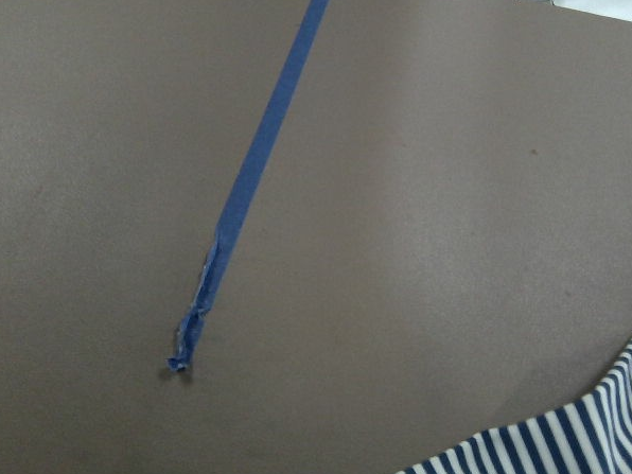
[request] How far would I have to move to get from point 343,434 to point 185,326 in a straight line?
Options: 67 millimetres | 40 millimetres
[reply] 67 millimetres
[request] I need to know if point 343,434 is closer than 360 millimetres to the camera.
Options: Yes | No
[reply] Yes
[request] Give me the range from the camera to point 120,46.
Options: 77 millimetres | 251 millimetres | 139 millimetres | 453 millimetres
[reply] 251 millimetres
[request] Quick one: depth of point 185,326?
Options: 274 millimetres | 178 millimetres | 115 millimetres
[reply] 178 millimetres
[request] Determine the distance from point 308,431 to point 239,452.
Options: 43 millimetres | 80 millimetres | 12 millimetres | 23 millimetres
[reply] 23 millimetres
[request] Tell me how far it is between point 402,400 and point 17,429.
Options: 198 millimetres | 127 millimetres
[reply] 127 millimetres
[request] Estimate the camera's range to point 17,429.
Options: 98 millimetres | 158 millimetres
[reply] 158 millimetres
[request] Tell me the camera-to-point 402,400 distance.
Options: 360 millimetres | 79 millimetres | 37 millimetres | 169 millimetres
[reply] 169 millimetres
